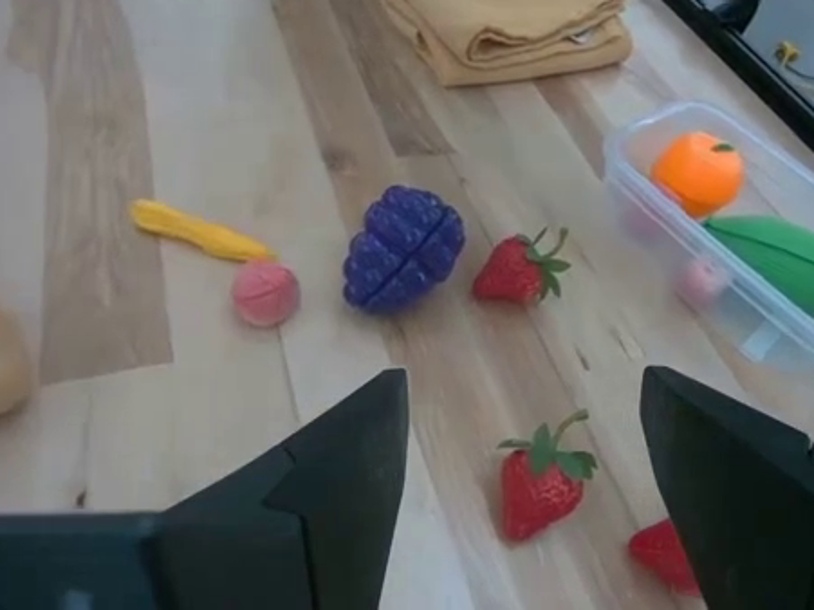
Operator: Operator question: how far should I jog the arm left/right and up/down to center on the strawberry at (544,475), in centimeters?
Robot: The offset is 1.7 centimeters right and 8.7 centimeters down.
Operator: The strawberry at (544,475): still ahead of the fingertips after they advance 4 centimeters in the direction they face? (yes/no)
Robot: yes
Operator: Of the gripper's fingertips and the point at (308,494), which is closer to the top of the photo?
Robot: The gripper's fingertips are closer to the top edge than the point at (308,494).
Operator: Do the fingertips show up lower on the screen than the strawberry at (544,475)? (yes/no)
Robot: No.
